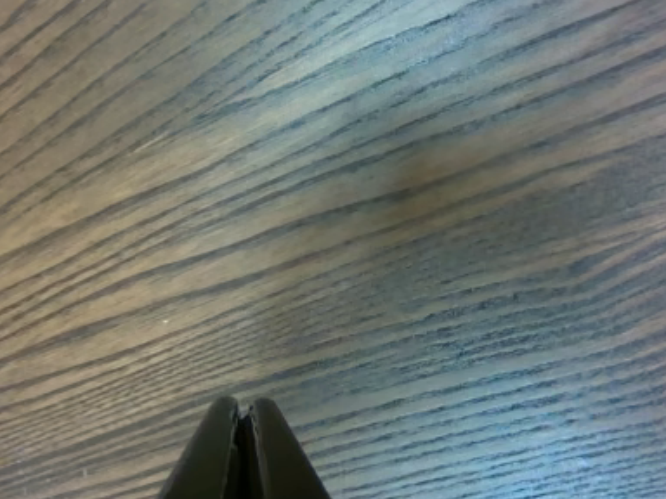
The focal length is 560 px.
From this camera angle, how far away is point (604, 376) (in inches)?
5.89

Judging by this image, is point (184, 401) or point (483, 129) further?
point (184, 401)

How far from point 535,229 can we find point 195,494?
10.9 cm

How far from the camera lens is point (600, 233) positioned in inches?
5.63

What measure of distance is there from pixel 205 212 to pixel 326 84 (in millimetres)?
48

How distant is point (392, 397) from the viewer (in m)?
0.16

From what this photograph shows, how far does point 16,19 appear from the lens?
150 millimetres

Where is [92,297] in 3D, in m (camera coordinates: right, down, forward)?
(-0.073, 0.015, 0.164)

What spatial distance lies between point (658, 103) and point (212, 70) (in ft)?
0.34

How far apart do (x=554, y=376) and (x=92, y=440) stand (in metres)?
0.14

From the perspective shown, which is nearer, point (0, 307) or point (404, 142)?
point (404, 142)

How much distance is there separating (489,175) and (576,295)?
0.116ft

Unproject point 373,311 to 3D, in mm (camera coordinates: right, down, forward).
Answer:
(10, 16, 154)

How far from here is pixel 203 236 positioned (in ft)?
0.51

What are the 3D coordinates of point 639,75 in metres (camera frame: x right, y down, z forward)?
(0.067, -0.039, 0.135)

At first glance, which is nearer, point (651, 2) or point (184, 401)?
point (651, 2)

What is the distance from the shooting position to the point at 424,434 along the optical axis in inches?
6.24

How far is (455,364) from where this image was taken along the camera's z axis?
15.4 cm

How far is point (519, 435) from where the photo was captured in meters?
0.15

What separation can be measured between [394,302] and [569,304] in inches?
1.62

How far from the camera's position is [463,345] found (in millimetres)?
152
